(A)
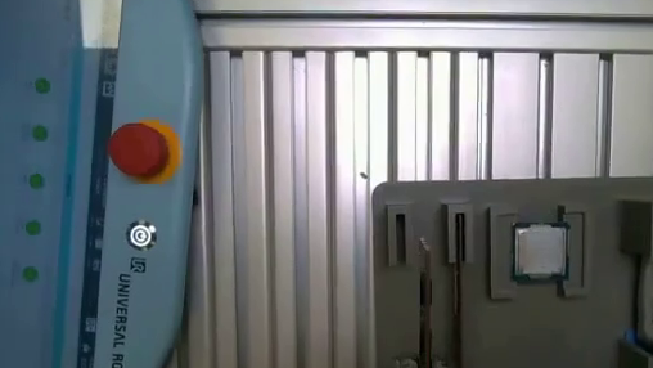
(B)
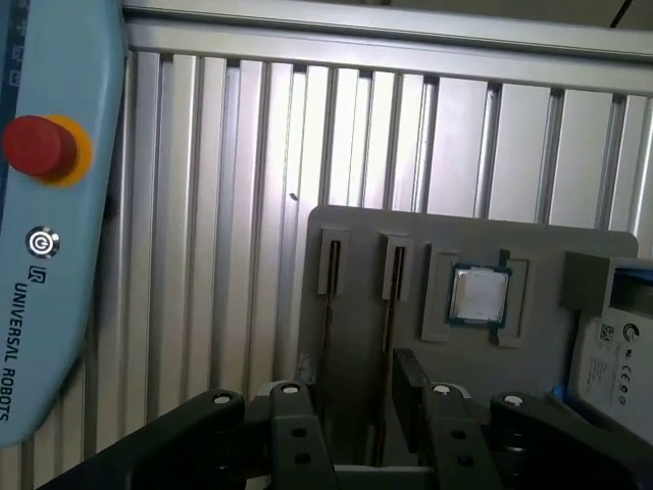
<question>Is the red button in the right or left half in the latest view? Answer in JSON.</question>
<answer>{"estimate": "left"}</answer>
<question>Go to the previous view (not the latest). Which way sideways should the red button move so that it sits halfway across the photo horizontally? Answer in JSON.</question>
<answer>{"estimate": "right"}</answer>
